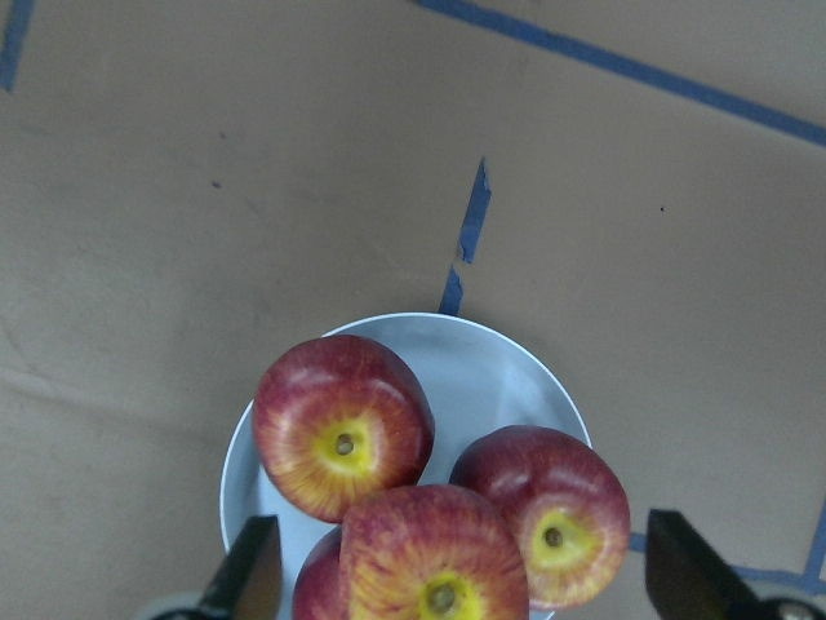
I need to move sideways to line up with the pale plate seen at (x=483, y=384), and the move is 2.1 cm right.
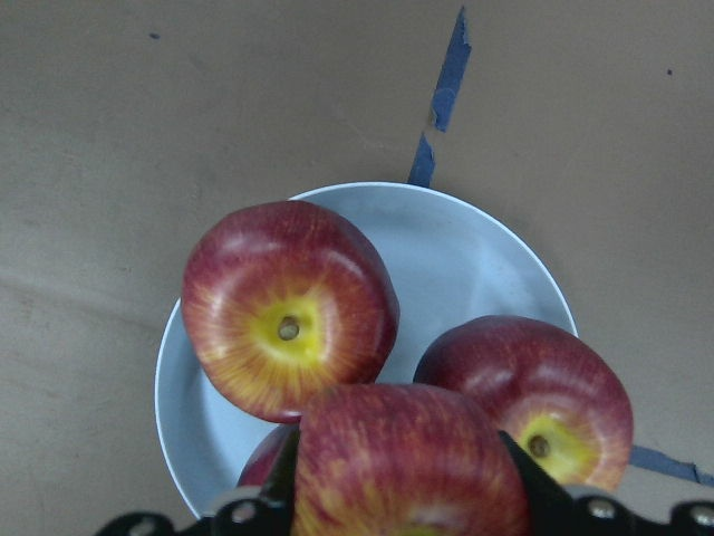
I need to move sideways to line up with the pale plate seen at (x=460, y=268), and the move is 3.2 cm right.
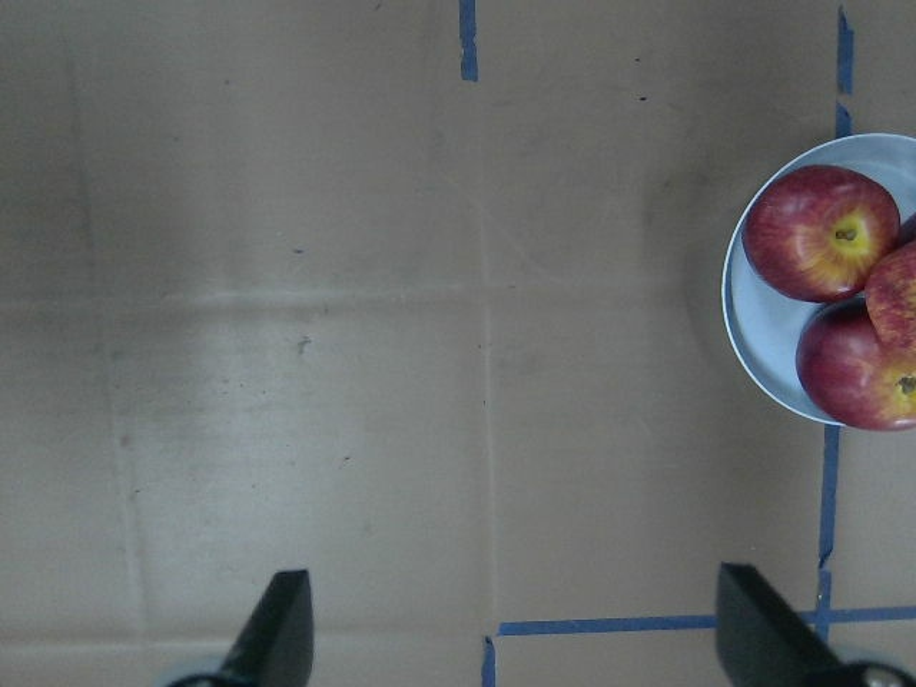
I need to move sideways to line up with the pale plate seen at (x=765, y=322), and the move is 18.1 cm right.
